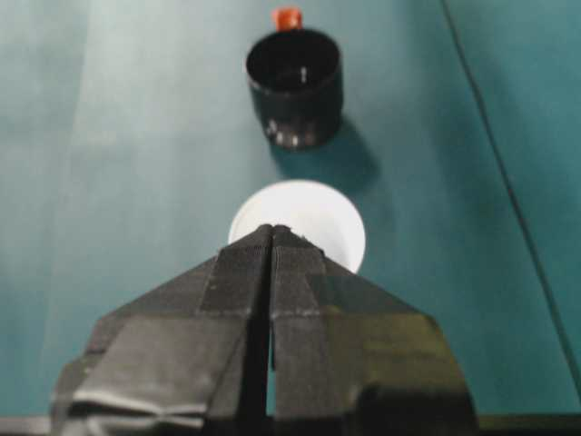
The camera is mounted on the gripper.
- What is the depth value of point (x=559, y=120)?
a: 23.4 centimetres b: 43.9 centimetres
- b
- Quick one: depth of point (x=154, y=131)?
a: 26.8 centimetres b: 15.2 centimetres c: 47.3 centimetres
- c
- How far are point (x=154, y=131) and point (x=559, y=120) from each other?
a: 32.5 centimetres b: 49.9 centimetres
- a
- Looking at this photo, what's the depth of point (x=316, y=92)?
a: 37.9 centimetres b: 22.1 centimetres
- a
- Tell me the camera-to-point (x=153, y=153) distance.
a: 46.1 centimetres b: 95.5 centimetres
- a
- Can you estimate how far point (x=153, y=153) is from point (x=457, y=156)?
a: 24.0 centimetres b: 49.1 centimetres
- a
